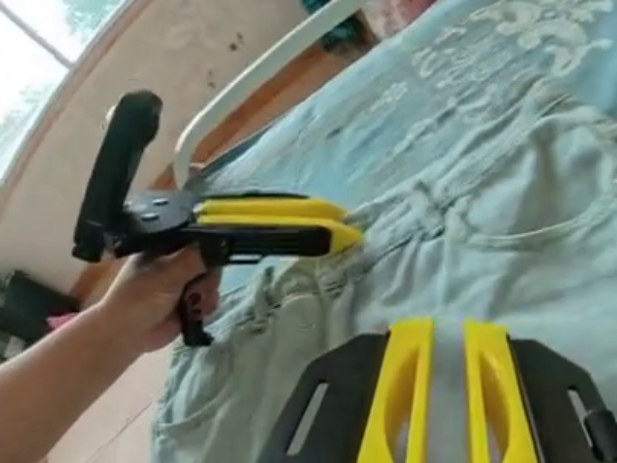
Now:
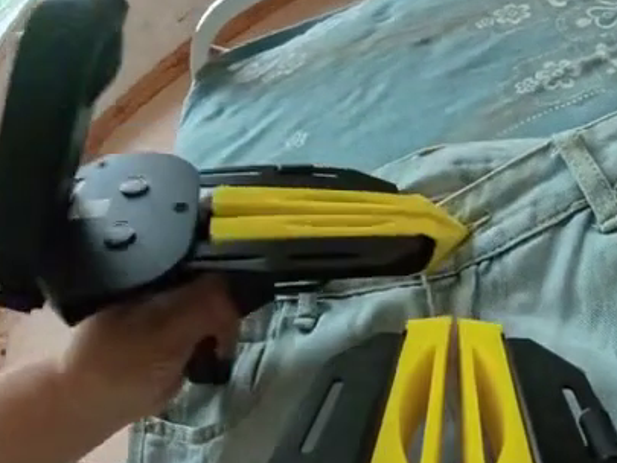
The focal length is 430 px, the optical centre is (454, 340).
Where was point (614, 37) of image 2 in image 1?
[461, 89]
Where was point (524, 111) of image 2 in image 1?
[400, 164]
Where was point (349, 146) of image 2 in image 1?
hidden
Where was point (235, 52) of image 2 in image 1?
[209, 166]
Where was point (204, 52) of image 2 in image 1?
[185, 171]
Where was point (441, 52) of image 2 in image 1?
[347, 137]
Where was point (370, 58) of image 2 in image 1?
[302, 153]
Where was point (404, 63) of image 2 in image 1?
[323, 151]
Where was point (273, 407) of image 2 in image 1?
[245, 400]
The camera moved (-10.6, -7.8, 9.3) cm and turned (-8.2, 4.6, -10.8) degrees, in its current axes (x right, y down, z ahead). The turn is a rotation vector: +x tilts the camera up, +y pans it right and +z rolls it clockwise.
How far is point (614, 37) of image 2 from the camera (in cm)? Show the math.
Same point in image 1: (461, 89)
Lens distortion: too large to triangulate
Depth ≈ 31.1 cm
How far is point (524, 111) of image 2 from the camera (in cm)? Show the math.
Same point in image 1: (400, 164)
Lens distortion: too large to triangulate
Depth ≈ 30.9 cm
